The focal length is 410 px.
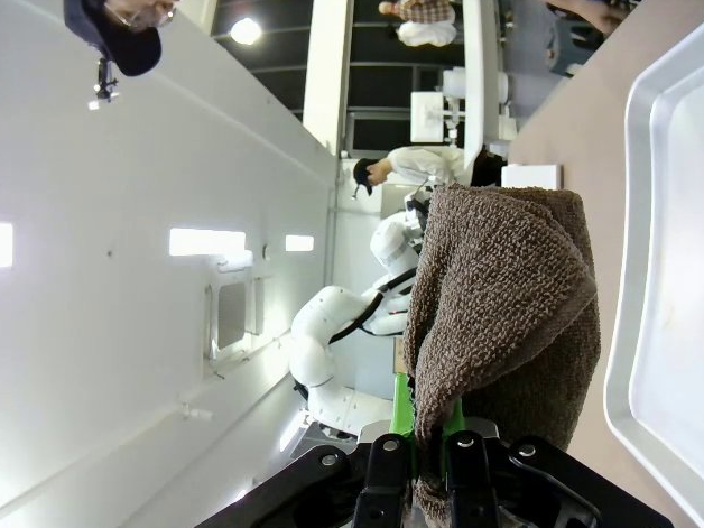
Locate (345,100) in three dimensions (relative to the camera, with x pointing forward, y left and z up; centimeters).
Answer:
(570.4, 8.5, 240.8)

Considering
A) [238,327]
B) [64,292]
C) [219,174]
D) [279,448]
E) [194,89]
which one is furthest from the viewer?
[279,448]

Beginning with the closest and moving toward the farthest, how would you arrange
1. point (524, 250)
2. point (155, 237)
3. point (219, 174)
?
1. point (524, 250)
2. point (155, 237)
3. point (219, 174)

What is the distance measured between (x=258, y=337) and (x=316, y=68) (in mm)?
4002

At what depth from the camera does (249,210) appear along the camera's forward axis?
352.4cm

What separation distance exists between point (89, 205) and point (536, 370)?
7.117 feet

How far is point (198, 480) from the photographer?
2627 mm

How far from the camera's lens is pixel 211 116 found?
2827 millimetres

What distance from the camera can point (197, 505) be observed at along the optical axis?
101.29 inches

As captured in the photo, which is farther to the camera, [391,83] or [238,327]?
[391,83]

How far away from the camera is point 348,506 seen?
9.4 centimetres

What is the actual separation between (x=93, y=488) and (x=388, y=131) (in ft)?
17.844

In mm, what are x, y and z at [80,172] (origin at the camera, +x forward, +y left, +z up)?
(1681, 1339, 467)

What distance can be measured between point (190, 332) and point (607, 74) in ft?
9.092

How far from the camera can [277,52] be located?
552.3cm

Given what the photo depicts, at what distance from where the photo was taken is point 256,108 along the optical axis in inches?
138.98

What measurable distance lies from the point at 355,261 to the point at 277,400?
222.4 centimetres

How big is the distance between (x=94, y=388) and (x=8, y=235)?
914mm

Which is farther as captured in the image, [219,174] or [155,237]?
[219,174]

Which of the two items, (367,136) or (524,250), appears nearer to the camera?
(524,250)

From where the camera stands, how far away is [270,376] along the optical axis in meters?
3.985

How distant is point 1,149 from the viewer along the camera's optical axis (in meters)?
1.206

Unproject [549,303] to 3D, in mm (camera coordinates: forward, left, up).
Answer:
(102, -54, -10)
